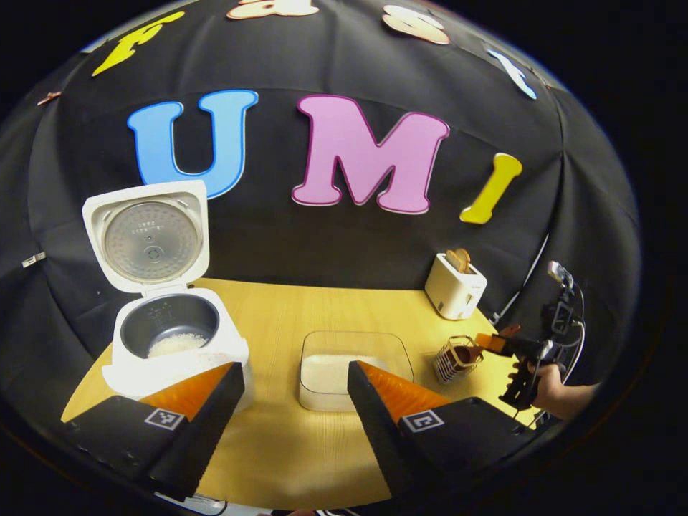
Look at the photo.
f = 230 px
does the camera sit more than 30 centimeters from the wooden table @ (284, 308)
yes
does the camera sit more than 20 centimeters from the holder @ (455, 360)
yes
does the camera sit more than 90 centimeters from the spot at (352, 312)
no
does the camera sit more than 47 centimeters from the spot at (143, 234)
no
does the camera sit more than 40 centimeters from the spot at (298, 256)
yes
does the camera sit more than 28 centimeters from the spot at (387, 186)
yes
